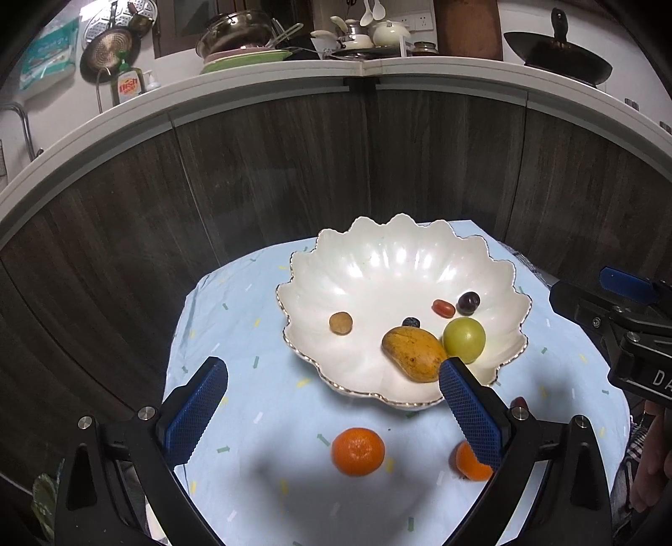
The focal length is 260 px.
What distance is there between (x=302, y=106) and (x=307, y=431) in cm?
54.6

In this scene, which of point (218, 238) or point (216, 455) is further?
point (218, 238)

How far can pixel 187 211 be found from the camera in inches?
15.18

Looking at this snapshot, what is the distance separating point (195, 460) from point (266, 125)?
523 millimetres

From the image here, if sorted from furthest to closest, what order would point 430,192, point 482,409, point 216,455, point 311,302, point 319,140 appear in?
point 430,192 > point 319,140 > point 311,302 > point 216,455 > point 482,409

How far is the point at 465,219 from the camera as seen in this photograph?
50.4cm

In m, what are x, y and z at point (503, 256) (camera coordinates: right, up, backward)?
(0.290, 0.049, -0.368)

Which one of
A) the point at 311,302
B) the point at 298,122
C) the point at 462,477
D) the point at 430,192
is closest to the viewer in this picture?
the point at 462,477

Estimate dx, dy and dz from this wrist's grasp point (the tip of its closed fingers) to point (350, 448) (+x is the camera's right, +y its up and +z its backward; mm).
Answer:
(14, -96, -47)

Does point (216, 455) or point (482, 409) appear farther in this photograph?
point (216, 455)

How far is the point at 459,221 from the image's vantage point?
461 millimetres

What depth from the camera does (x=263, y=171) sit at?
1.481 feet

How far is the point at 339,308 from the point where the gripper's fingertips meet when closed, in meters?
0.198

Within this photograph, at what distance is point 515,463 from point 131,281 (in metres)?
0.518

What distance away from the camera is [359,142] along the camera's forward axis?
57.4cm

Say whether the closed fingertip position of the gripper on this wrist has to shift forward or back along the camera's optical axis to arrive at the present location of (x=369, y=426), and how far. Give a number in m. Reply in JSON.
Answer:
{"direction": "forward", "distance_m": 0.089}

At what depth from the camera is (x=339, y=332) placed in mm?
289

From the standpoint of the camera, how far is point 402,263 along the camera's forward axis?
36.7cm

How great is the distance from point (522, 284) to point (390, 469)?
32.3 centimetres

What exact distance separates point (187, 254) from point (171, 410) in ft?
1.404

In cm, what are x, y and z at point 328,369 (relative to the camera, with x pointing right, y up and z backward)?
(-0.4, -7.8, -22.9)

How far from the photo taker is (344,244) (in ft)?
1.178

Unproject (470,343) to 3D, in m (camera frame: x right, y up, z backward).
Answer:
(0.136, -0.057, -0.225)

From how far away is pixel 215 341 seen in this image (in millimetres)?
307

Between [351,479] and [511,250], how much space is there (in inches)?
17.75

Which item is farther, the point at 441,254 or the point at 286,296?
the point at 441,254

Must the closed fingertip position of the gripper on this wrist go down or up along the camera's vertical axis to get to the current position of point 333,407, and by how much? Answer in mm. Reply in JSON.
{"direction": "down", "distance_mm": 87}
